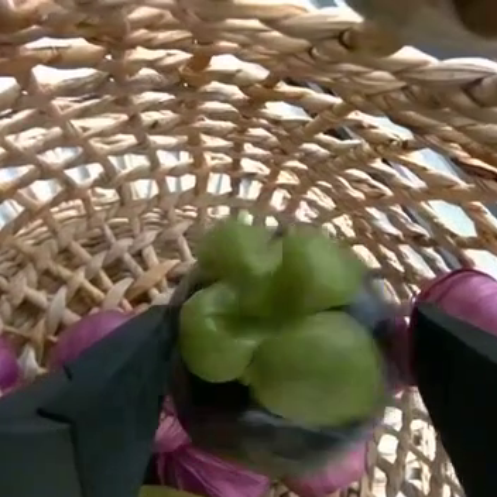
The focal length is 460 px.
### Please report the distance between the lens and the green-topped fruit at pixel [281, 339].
Around 9.3 centimetres.

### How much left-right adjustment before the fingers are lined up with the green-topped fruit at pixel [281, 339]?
Left: 0.6 centimetres.

